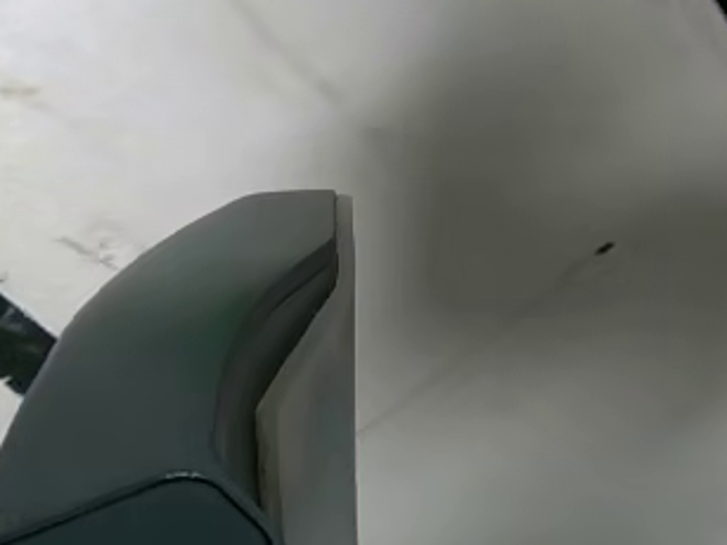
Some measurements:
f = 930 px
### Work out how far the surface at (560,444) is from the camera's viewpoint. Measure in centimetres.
25.9 cm

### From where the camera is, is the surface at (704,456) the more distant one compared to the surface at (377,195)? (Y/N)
Y

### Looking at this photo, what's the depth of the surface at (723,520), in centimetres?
27.7 cm

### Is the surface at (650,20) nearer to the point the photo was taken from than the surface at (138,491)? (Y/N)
N

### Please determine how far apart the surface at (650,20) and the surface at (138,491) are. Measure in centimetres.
17.5 cm

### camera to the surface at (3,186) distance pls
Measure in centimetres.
21.1 cm

